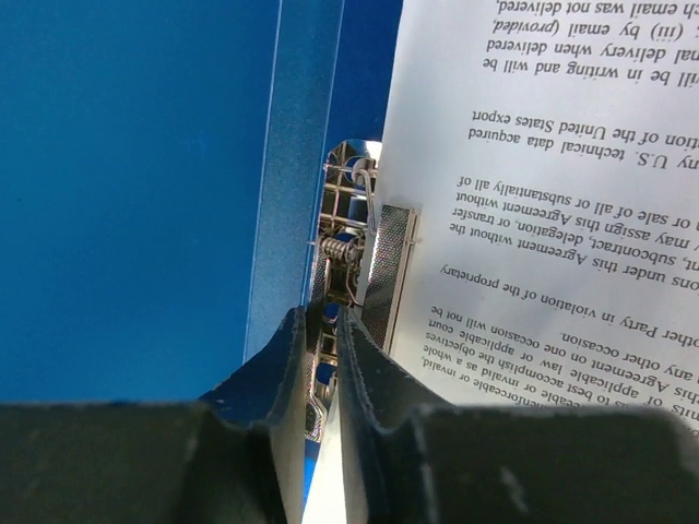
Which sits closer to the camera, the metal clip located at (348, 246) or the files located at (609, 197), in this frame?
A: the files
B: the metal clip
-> A
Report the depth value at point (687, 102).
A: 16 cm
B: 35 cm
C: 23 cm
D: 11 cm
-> D
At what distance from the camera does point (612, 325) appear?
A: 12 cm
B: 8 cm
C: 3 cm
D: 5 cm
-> A
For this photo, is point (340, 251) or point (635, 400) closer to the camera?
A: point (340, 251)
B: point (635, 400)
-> B
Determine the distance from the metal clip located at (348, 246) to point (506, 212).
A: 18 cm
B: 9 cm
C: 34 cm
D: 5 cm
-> D
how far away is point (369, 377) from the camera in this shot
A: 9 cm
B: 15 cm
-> A
